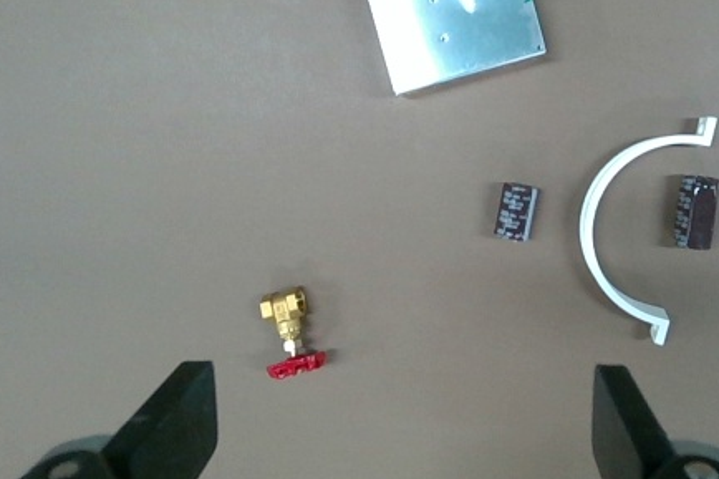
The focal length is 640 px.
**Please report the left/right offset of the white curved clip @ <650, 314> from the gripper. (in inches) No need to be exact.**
Right: 7 in

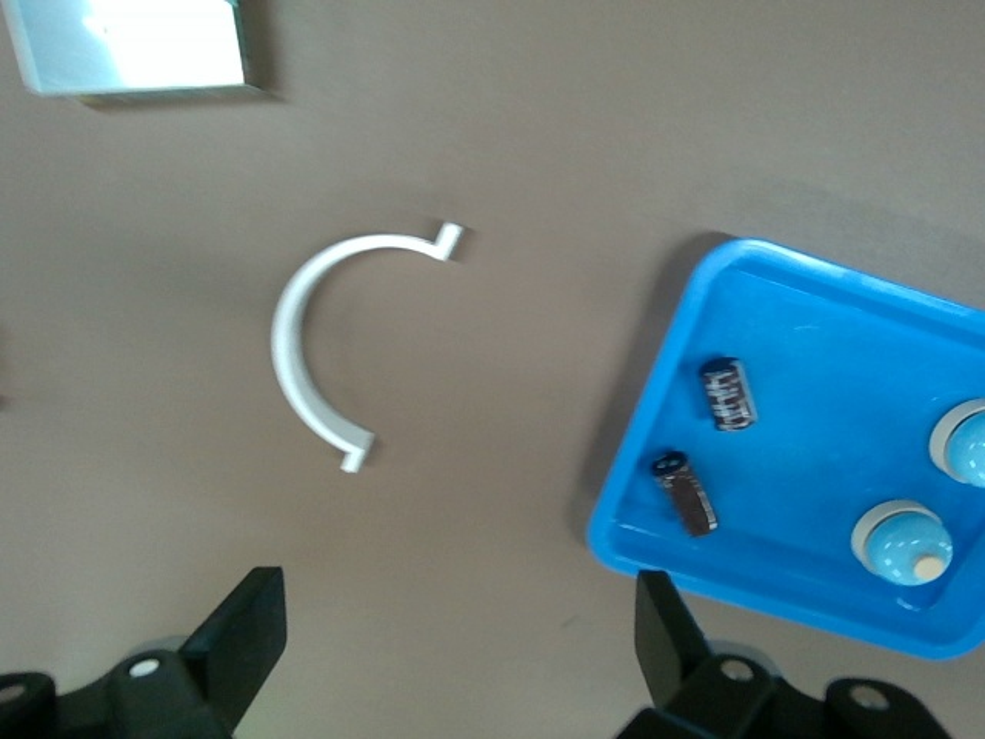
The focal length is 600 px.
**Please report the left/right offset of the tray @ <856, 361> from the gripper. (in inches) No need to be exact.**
Right: 11 in

